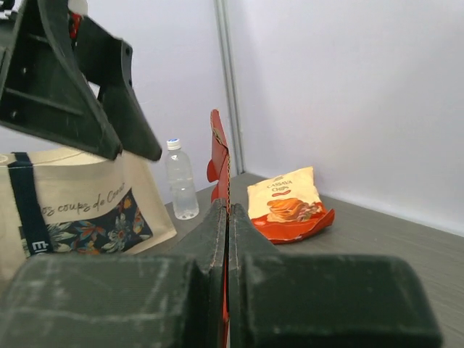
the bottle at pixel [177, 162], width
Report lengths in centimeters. Approx. 5.9 centimeters
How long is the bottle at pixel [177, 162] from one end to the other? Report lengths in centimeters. Approx. 21.1 centimeters
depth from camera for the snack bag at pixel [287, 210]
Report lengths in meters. Approx. 0.670 meters
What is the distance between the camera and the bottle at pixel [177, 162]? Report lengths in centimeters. Approx. 69.0 centimeters
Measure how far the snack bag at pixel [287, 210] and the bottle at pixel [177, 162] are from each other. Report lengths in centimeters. Approx. 28.6 centimeters
